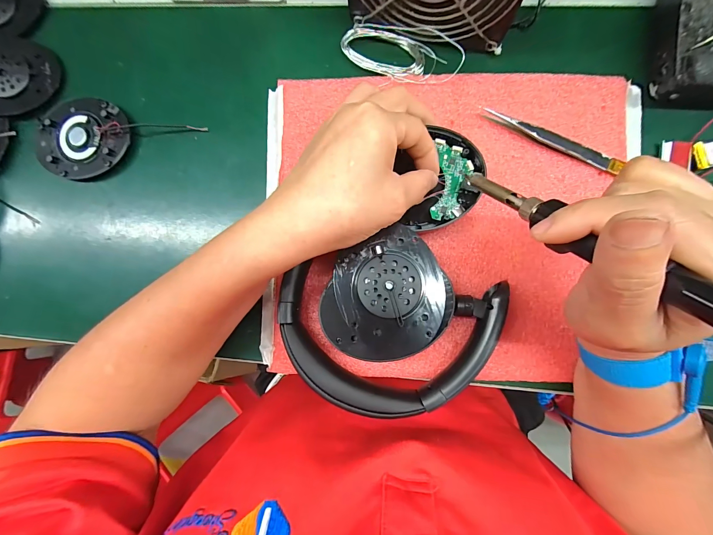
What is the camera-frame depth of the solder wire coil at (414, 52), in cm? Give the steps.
Edges: (341, 49), (466, 55)
Physical size parallel to the image plane ≈ 9.6 cm
Apparent size = √((466 − 341)² + (55 − 49)²) = 125 px
Focal length ≈ 320 px
Distance = focal length × physical size ÷ apparent size = 320 × 9.6 ÷ 125 = 24.6 cm
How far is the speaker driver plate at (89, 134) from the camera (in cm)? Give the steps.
Edges: (37, 139), (131, 139)
Physical size parallel to the image plane ≈ 8.0 cm
Apparent size = 131 − 37 = 94 px
Distance = focal length × physical size ÷ apparent size = 320 × 8.0 ÷ 94 = 27.2 cm
